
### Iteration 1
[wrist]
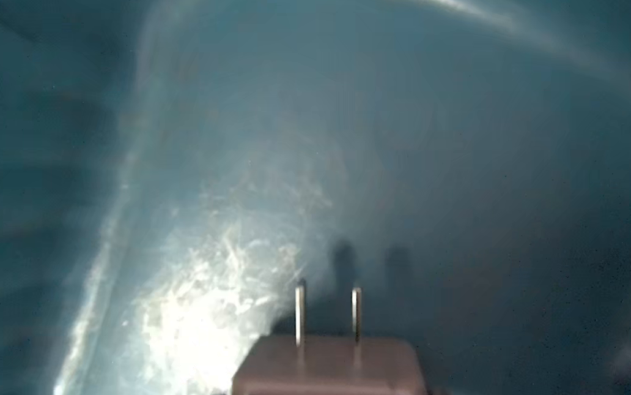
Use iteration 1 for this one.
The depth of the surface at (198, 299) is 11.7 centimeters.

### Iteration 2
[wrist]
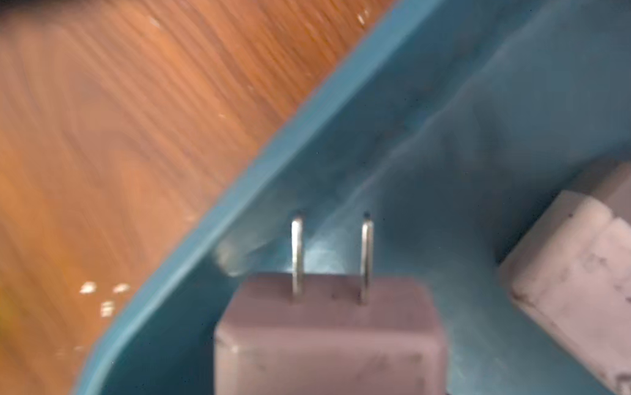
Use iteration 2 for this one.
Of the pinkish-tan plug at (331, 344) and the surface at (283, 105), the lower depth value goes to the pinkish-tan plug at (331, 344).
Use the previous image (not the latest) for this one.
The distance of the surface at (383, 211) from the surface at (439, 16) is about 4.5 centimeters.

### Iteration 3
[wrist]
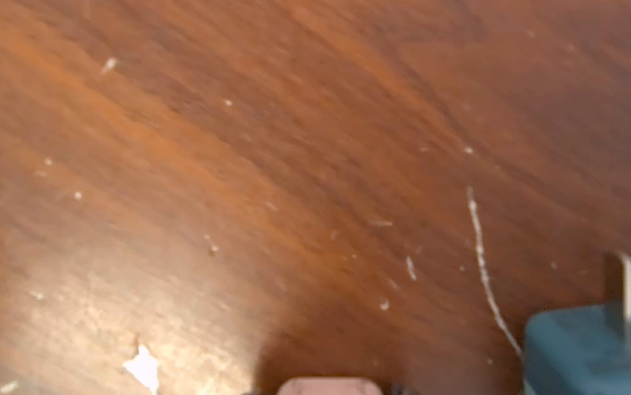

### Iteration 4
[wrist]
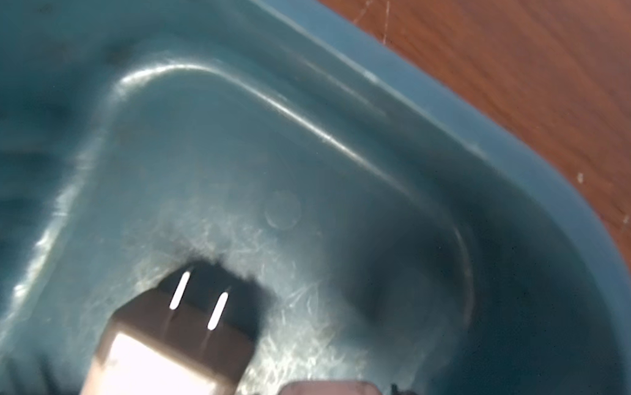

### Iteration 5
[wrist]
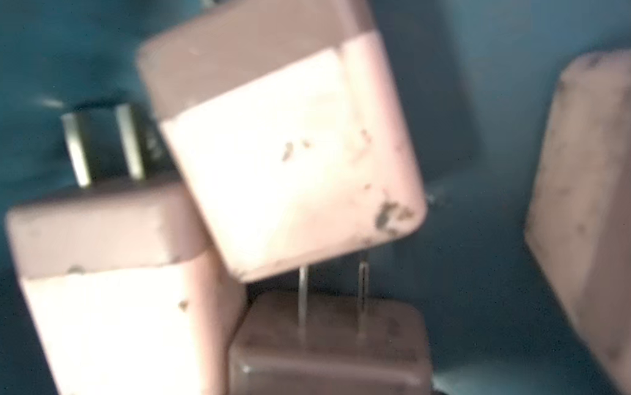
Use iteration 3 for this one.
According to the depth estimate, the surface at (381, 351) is 9.6 centimeters from the camera.
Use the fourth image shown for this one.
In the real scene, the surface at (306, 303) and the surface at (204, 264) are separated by 3.6 centimeters, point to point.
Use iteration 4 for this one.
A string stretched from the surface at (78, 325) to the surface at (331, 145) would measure 10.5 centimeters.
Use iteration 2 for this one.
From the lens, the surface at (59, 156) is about 16.8 centimeters away.
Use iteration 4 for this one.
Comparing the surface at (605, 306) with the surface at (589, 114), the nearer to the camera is the surface at (605, 306).
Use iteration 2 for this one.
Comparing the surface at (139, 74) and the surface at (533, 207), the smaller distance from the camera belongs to the surface at (533, 207).
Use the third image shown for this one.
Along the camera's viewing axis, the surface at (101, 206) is 8.8 centimeters out.
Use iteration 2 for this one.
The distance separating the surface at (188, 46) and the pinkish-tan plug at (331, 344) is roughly 12.2 centimeters.
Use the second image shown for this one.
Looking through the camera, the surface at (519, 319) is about 13.4 centimeters away.
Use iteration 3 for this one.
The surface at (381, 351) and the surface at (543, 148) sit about 5.4 centimeters from each other.
